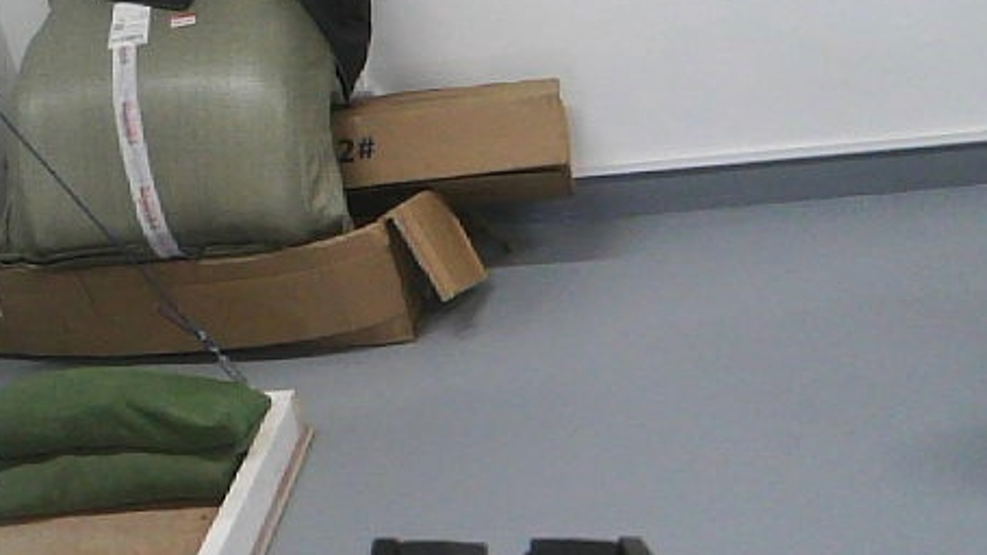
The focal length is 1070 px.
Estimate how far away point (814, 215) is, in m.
2.409
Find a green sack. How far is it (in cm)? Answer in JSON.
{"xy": [70, 410], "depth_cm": 165.1}
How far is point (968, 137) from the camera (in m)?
2.381
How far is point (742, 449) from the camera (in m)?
1.669
